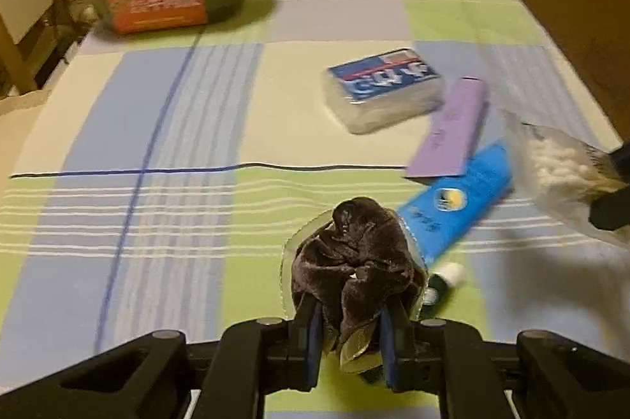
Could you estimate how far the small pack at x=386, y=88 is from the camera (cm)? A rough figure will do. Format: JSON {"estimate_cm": 35}
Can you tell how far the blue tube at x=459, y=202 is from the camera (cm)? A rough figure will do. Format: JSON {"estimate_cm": 30}
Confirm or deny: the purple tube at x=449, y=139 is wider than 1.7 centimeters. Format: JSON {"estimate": true}
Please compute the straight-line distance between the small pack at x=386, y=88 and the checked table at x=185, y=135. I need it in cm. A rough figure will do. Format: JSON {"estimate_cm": 16}
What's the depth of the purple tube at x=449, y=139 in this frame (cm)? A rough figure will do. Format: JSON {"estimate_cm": 33}
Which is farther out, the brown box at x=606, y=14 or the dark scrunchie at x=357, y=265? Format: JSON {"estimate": "brown box"}
